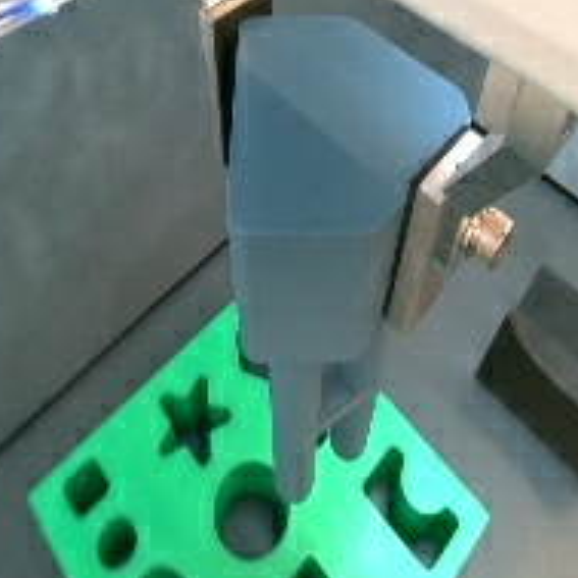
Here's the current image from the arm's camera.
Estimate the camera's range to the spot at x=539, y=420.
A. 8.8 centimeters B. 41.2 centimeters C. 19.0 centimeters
B
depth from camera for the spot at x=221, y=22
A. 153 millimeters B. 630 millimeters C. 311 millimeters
A
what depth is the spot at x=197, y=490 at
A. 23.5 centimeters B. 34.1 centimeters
B
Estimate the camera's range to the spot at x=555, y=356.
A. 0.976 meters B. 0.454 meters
B
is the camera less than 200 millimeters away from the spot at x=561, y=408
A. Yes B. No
B
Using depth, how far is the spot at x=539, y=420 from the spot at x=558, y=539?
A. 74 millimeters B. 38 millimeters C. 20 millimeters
A
